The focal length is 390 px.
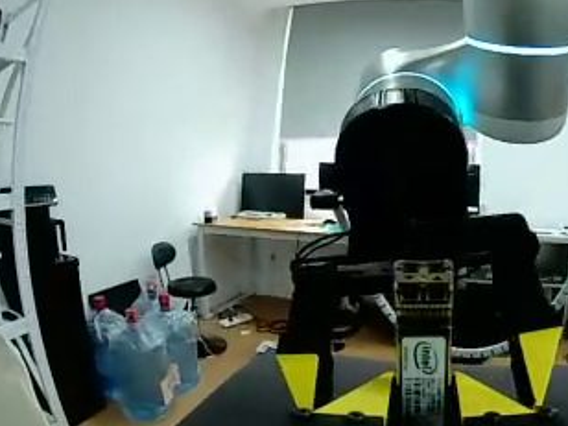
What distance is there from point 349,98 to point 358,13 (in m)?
0.761

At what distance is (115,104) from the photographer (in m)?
2.110

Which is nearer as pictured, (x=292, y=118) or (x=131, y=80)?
(x=131, y=80)

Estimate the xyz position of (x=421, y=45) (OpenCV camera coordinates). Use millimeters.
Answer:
(988, -1337, 2708)

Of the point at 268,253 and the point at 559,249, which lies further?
the point at 268,253

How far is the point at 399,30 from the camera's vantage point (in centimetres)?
278.4

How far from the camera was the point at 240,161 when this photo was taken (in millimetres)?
3346

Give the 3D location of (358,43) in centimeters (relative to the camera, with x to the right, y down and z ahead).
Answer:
(53.1, -139.7, 295.0)

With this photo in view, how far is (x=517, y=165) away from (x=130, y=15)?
2854 mm

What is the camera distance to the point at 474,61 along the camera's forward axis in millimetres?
273

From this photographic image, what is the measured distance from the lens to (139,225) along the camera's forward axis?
7.808ft

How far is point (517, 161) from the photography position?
7.967 ft

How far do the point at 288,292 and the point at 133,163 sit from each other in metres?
1.740

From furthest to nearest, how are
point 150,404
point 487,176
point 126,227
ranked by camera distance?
point 487,176 > point 126,227 > point 150,404

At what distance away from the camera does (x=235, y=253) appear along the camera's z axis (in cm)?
332.8

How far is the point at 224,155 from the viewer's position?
10.271ft

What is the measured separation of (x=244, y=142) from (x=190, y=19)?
1187 mm

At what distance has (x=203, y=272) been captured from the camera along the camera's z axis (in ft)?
9.638

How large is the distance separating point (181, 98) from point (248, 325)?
167.5 centimetres

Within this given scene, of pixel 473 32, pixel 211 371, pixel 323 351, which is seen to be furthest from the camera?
pixel 211 371

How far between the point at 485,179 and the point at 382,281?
270.4 cm

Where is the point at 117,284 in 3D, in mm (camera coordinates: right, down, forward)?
(-1055, 404, 2205)

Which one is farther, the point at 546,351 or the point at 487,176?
the point at 487,176
